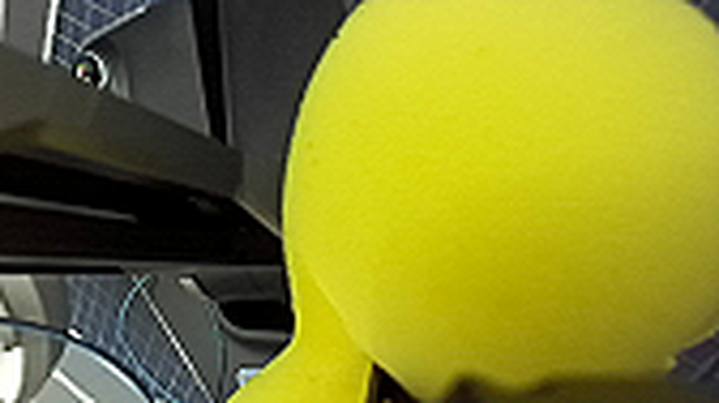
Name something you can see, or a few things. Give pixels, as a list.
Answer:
- sponge (494, 186)

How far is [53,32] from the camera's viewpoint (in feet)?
2.697

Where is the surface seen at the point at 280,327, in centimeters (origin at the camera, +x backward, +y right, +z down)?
(-41.5, -7.7, 13.7)

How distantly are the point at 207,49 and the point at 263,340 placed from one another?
355mm

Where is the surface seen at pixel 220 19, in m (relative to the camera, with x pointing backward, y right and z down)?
(-0.474, -0.164, -0.236)

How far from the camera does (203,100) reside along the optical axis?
446 millimetres

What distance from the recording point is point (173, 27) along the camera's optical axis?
45.3 centimetres

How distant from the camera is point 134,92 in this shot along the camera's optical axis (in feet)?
1.579

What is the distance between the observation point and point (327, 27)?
41.2cm

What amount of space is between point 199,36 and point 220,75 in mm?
49

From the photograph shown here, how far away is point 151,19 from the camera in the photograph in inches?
18.18

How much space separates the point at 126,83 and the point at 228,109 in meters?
0.146

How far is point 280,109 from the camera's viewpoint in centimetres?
43.9

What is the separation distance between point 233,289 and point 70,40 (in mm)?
809

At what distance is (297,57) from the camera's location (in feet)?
1.407
